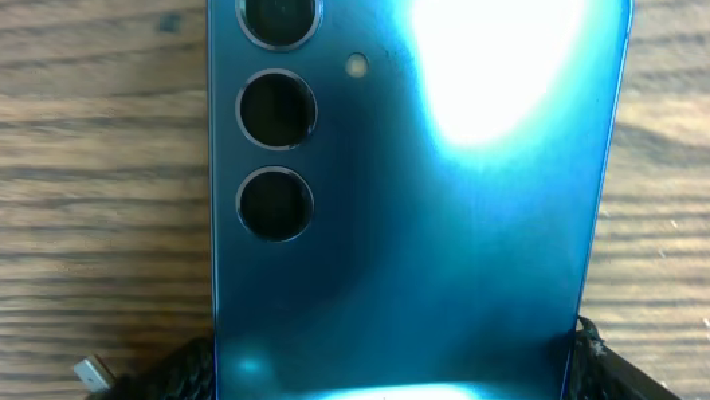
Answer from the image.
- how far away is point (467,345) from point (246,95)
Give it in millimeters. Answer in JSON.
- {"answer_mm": 66}
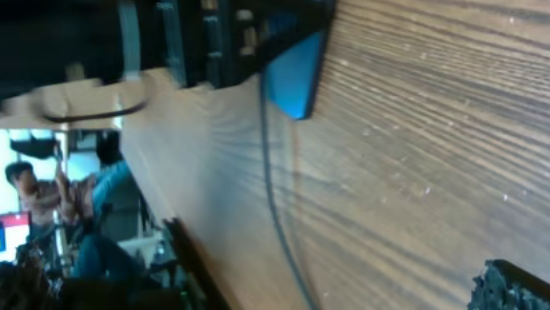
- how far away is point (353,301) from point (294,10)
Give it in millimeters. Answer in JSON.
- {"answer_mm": 190}
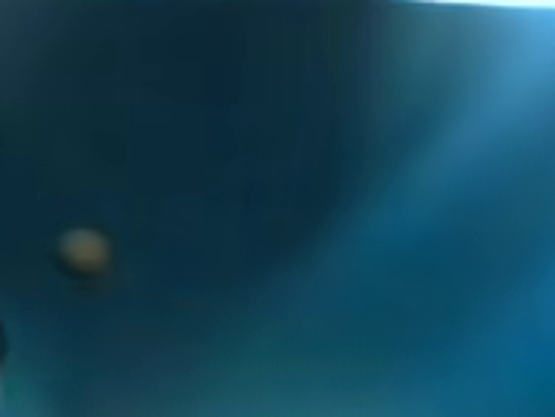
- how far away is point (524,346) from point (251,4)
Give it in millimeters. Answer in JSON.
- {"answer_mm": 35}
